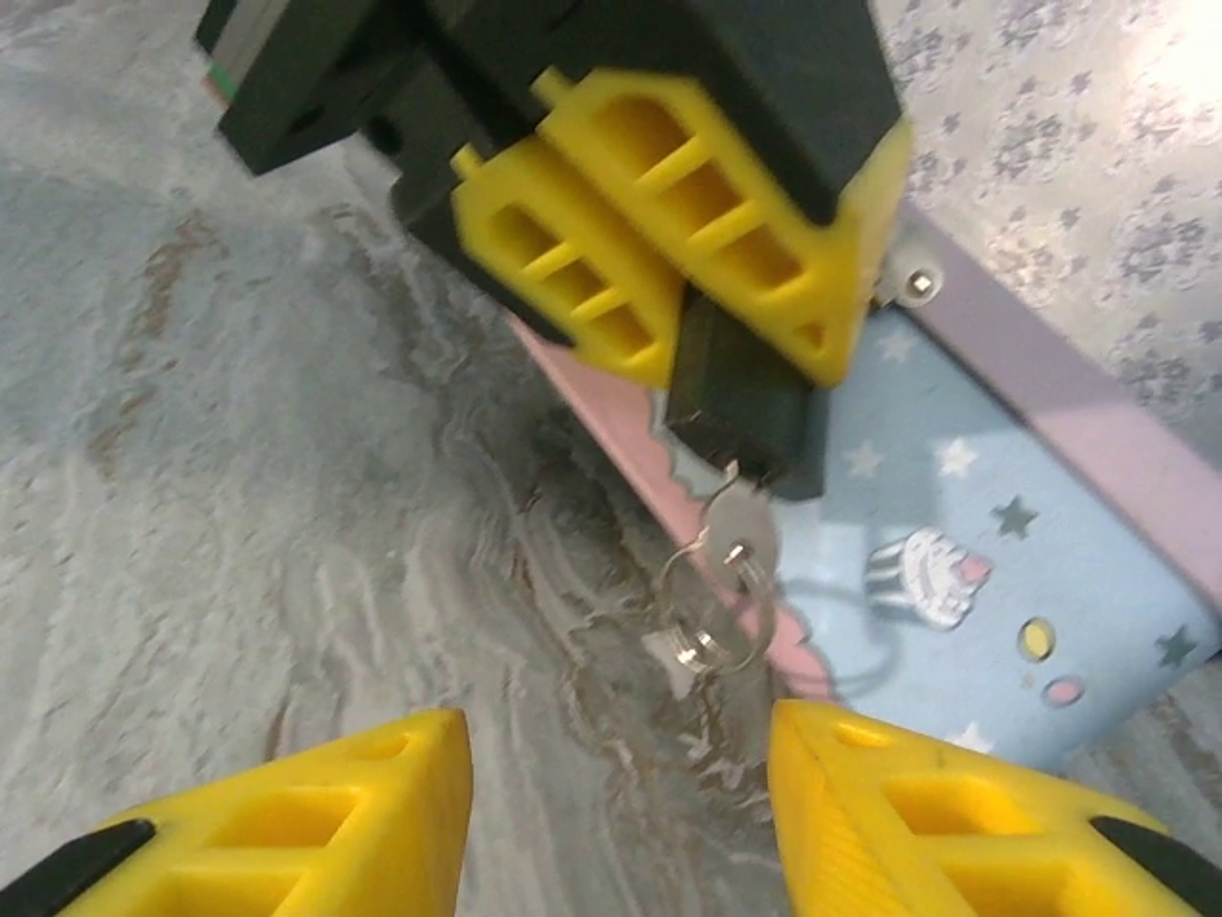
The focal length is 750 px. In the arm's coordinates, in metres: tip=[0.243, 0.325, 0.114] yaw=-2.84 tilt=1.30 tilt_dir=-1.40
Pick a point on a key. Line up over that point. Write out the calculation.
Key: at (737, 532)
Where the gripper would land: below the picture
Offset right in the picture: about 0.016 m
Offset up in the picture: about 0.034 m
Picture right, in the arm's axes = (cos(yaw), sin(yaw)) = (cos(-2.84), sin(-2.84)) = (-0.955, -0.297)
Picture up, in the arm's axes = (-sin(yaw), cos(yaw)) = (0.297, -0.955)
Move = offset right * picture right + offset up * picture up = 0.016 * (-0.955, -0.297) + 0.034 * (0.297, -0.955) = (-0.005, -0.037) m
Target = tip + move = (0.243, 0.325) + (-0.005, -0.037) = (0.238, 0.288) m
Length of the move = sqrt((-0.005)^2 + (-0.037)^2) = 0.037 m
Already lined up (within 0.02 m)? 0.037 >= 0.02, so no
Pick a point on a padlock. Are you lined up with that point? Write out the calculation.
Padlock: at (741, 402)
Where the gripper would land: below the picture
Offset right in the picture: about 0.008 m
Offset up in the picture: about 0.043 m
Picture right, in the arm's axes = (cos(yaw), sin(yaw)) = (cos(-2.84), sin(-2.84)) = (-0.955, -0.297)
Picture up, in the arm's axes = (-sin(yaw), cos(yaw)) = (0.297, -0.955)
Move = offset right * picture right + offset up * picture up = 0.008 * (-0.955, -0.297) + 0.043 * (0.297, -0.955) = (0.005, -0.043) m
Target = tip + move = (0.243, 0.325) + (0.005, -0.043) = (0.248, 0.282) m
Length of the move = sqrt(0.005^2 + (-0.043)^2) = 0.043 m
Lined up (within 0.02 m)? 0.043 >= 0.02, so no
